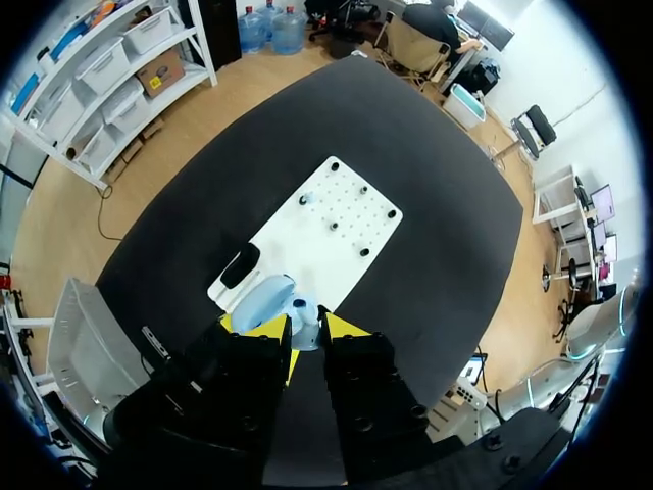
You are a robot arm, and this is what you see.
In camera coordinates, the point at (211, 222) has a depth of 31.1 centimetres.
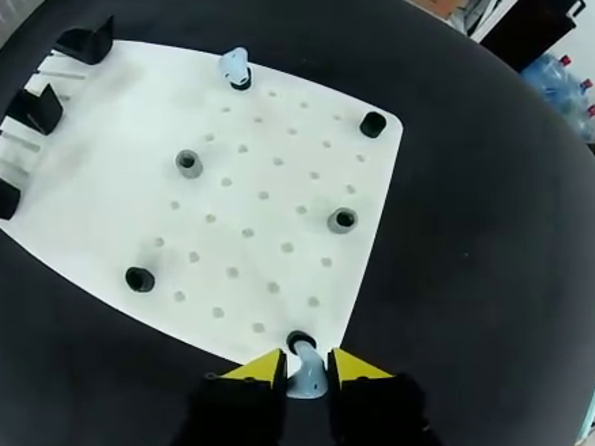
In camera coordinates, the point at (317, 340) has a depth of 12.7 centimetres.
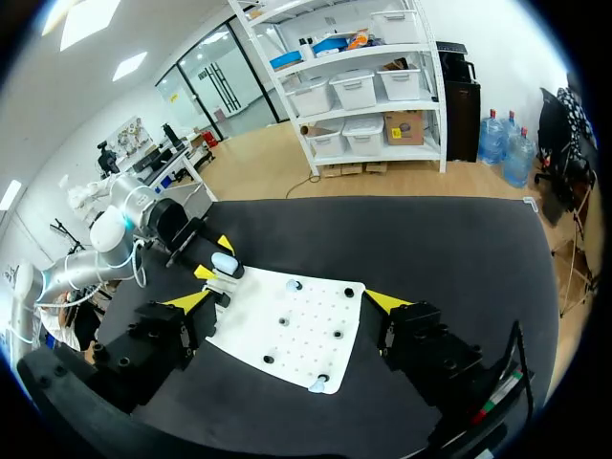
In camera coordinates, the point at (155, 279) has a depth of 46.1 centimetres.
